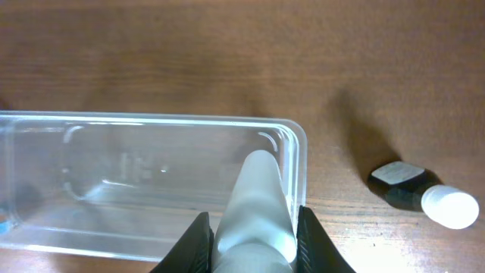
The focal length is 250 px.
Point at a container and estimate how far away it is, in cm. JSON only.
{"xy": [114, 177], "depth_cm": 33.1}
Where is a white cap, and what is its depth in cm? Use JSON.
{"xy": [449, 205], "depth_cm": 18.8}
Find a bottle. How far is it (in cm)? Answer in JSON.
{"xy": [405, 184], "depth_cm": 23.3}
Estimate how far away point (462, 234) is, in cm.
29.4
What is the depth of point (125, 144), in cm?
32.7
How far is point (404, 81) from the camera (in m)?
0.290
